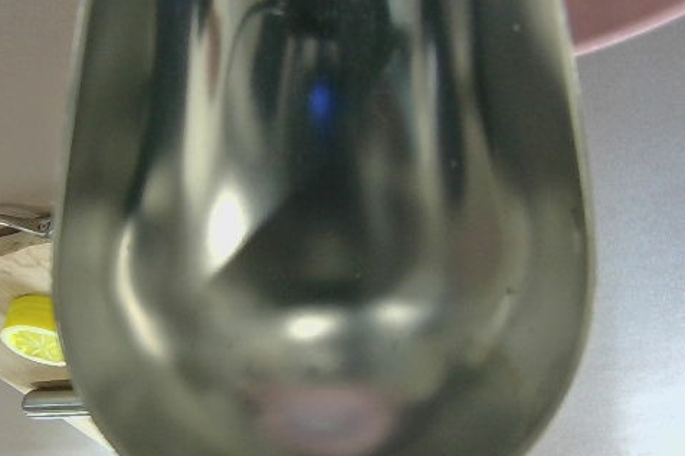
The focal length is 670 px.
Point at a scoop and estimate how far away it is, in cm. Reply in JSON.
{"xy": [323, 262], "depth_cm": 11.7}
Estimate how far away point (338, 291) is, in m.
0.117
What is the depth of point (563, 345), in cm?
12.6
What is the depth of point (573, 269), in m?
0.130
